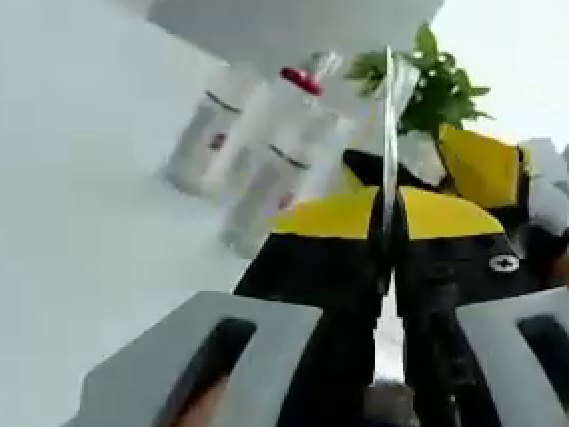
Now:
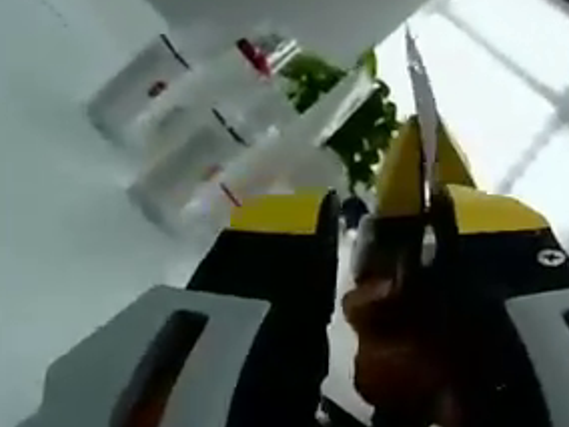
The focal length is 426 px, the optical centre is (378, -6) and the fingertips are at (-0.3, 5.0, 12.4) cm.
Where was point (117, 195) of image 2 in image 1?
[207, 244]
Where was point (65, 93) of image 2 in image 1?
[133, 164]
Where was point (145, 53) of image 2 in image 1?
[200, 111]
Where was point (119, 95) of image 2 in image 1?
[187, 154]
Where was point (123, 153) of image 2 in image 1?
[207, 202]
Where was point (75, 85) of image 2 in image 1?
[139, 154]
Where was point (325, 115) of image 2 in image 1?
[377, 116]
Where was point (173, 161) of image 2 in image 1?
[249, 198]
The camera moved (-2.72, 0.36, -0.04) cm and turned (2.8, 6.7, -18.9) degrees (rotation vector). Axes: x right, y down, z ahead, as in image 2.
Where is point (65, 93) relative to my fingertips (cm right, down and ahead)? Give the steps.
In image 1: (133, 164)
Lens distortion: too large to triangulate
Depth ≈ 23.3 cm
Right of the camera ≈ -22.0 cm
Down from the camera ≈ 6.9 cm
Offset = (right, down, depth) − fingertips = (-22.0, 6.9, 23.3) − (-0.3, 5.0, 12.4) = (-21.7, 1.9, 10.9) cm
Between the fingers? no
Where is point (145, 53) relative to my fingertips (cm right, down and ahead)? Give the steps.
In image 1: (200, 111)
Lens distortion: too large to triangulate
Depth ≈ 28.3 cm
Right of the camera ≈ -17.5 cm
Down from the camera ≈ 4.4 cm
Offset = (right, down, depth) − fingertips = (-17.5, 4.4, 28.3) − (-0.3, 5.0, 12.4) = (-17.2, -0.6, 15.9) cm
Between the fingers? no
